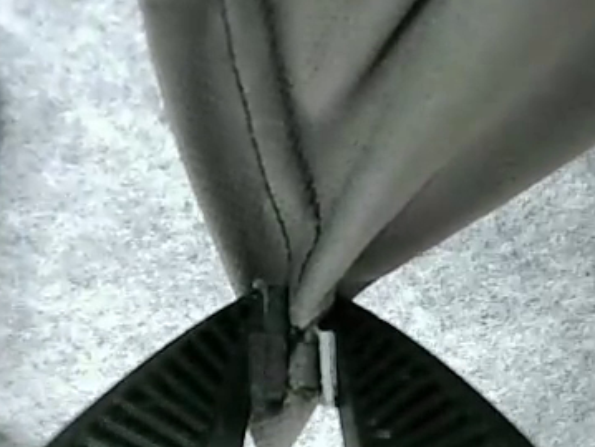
How far does the camera sit from the olive shirt at 443,17?

~12.6 cm

How far does the camera sit from the surface at 408,20?

~12.8 cm

How far does the camera sit from the surface at 221,227?

~14.4 cm

How far does the camera sit from the surface at 156,177?

~14.7 cm

